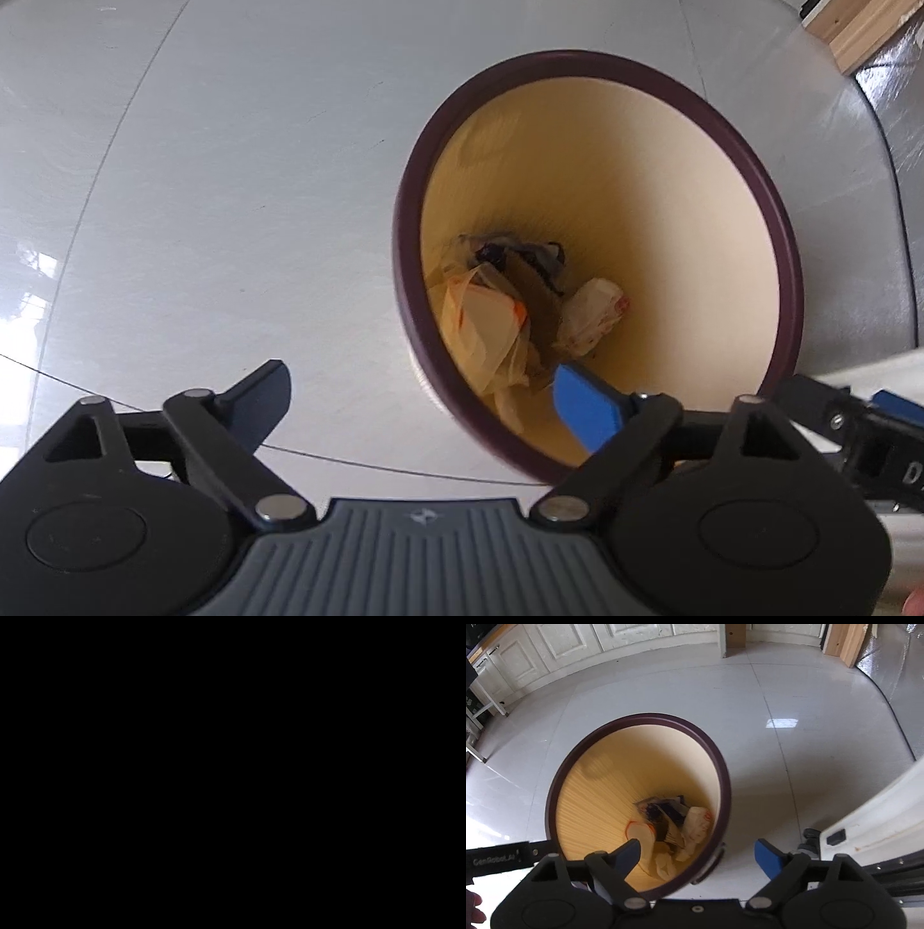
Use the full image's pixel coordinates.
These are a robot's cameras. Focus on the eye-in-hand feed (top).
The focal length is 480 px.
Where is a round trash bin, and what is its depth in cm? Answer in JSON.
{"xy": [763, 199], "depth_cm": 24.5}
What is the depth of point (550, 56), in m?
0.25
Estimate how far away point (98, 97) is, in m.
0.50
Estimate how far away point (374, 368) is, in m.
0.43
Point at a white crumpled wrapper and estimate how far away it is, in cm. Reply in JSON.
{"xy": [592, 313], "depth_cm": 40.9}
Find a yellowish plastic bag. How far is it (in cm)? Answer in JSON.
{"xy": [488, 320], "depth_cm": 37.4}
